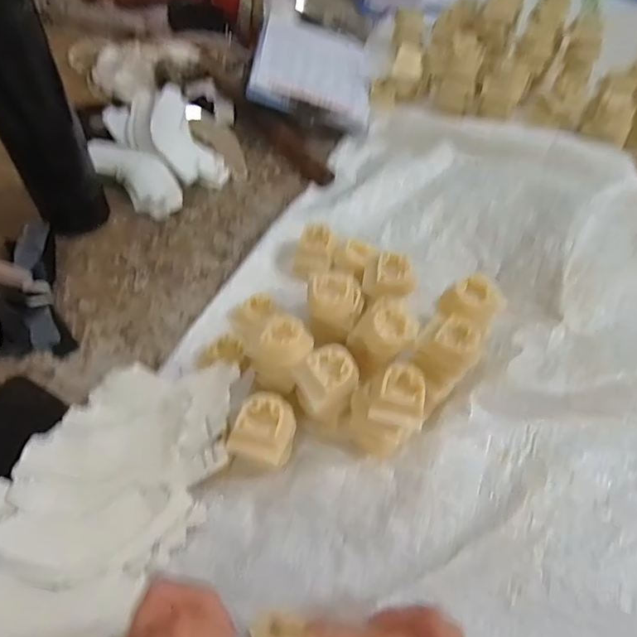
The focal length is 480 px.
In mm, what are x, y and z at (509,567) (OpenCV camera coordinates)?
(136, 178, 332)

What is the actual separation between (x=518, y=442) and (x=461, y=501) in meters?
0.07

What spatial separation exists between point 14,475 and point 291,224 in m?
0.33

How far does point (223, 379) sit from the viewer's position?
0.35 meters

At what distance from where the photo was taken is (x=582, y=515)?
0.36m

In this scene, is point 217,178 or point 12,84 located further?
point 217,178

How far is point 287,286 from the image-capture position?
471 mm

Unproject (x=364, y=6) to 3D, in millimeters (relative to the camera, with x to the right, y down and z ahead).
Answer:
(74, -493, 796)

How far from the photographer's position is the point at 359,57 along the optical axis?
2.310 feet

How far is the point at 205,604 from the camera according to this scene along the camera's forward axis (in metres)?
0.23

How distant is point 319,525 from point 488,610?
0.423ft

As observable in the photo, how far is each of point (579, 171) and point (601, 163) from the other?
0.02 meters

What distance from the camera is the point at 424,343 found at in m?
0.36

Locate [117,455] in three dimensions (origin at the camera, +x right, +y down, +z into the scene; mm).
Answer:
(-142, 97, 334)

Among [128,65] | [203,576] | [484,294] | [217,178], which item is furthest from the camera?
[128,65]

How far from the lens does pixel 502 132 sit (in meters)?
0.56

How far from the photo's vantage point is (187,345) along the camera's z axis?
16.44 inches

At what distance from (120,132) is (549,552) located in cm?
59.1

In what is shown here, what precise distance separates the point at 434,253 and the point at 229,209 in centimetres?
22.2

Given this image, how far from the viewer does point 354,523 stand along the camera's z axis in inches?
13.59

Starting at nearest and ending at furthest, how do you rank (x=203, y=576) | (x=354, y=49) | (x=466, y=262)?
(x=203, y=576)
(x=466, y=262)
(x=354, y=49)

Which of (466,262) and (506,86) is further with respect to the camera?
(506,86)
